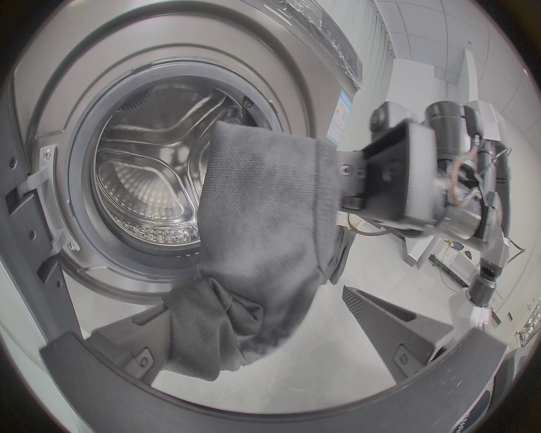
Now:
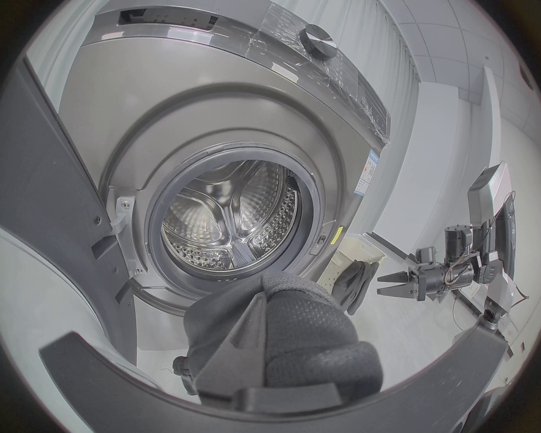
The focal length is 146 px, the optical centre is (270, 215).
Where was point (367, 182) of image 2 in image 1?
[340, 129]
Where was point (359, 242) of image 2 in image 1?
hidden
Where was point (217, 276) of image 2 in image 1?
[175, 251]
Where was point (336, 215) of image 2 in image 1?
hidden
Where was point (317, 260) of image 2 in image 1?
hidden
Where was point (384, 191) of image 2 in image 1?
hidden
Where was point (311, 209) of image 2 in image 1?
hidden
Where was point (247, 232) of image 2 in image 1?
hidden
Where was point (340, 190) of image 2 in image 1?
[309, 130]
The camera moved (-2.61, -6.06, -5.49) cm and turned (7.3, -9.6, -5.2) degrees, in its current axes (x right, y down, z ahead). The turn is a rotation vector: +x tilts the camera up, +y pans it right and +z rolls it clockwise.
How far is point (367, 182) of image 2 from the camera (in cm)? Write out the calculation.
Match in image 1: (340, 129)
Lens distortion: too large to triangulate
Depth ≈ 33.0 cm
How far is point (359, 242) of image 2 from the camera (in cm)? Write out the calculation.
Match in image 1: hidden, so can't triangulate
Depth ≈ 84.6 cm
